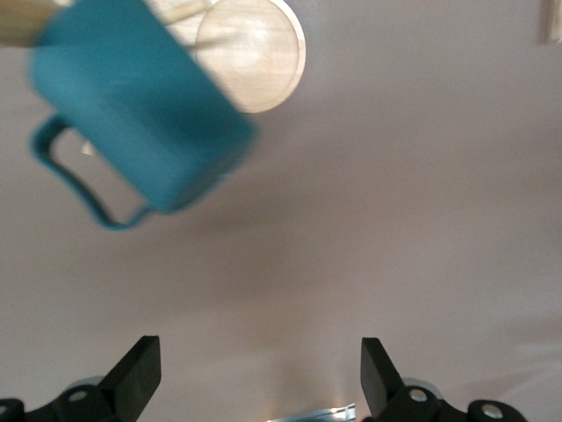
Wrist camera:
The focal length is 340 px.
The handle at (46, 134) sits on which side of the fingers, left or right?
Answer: Left.
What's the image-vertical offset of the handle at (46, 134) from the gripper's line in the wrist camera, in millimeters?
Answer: Up: 110 millimetres.
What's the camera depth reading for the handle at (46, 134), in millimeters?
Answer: 223 millimetres.
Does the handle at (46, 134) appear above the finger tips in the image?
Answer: Yes.
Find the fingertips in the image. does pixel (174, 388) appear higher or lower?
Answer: Lower.
